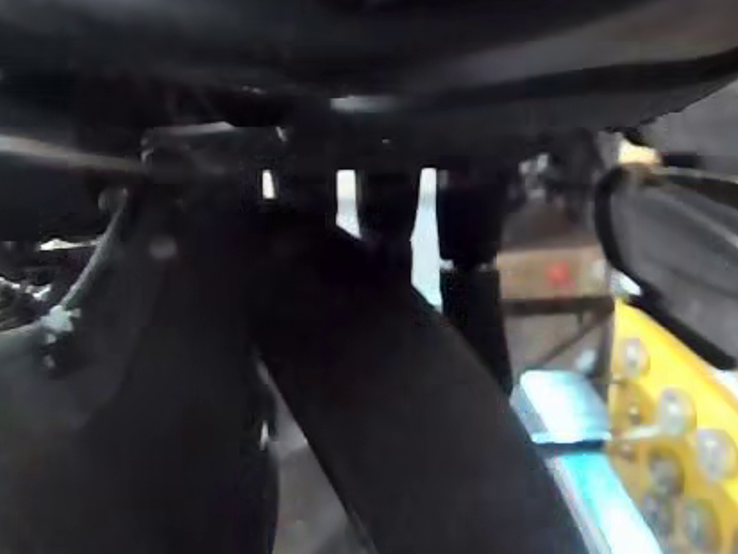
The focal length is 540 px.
viewer distance to the spot at pixel (388,458):
3.1 inches
the spot at pixel (519,456) → the spot at pixel (4,145) length:
3.3 inches
depth reading for the spot at pixel (4,145):
2.2 inches
the spot at pixel (397,327) range from camera:
3.4 inches
the spot at pixel (519,456) depth value:
3.5 inches
the spot at pixel (181,501) camera distance:
2.5 inches
the spot at pixel (388,458) to the spot at pixel (310,453) straight line:
0.5 inches
distance from camera to the spot at pixel (372,358):
3.3 inches
